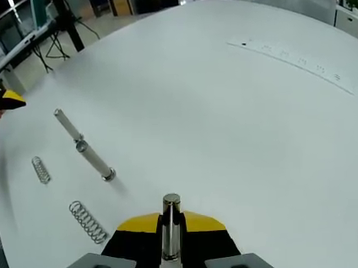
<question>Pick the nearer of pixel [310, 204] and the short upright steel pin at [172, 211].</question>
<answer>the short upright steel pin at [172, 211]</answer>
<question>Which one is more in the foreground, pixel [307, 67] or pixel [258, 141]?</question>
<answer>pixel [258, 141]</answer>
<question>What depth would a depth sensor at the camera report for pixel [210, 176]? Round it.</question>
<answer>roughly 17 cm</answer>
